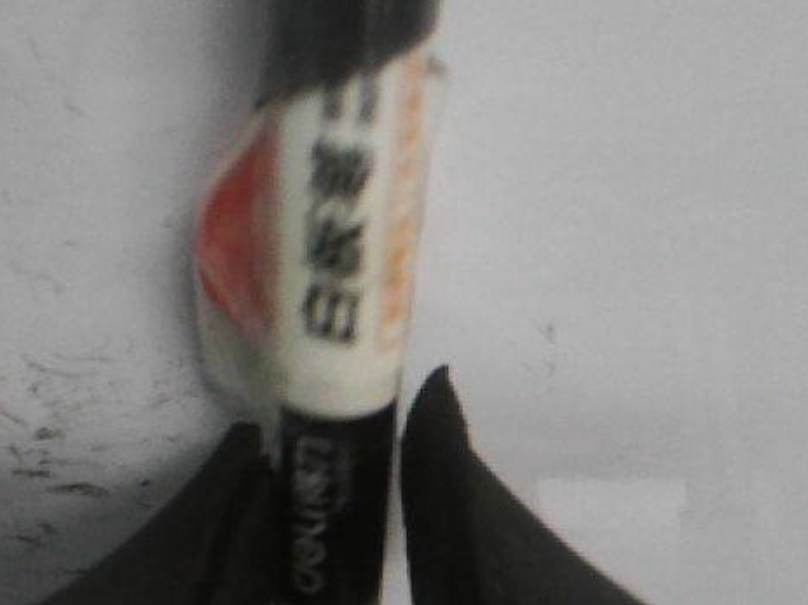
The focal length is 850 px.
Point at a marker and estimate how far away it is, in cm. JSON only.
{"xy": [308, 224], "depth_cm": 9.6}
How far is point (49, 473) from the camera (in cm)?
13.2
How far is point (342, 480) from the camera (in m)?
0.109
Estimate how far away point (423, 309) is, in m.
0.124
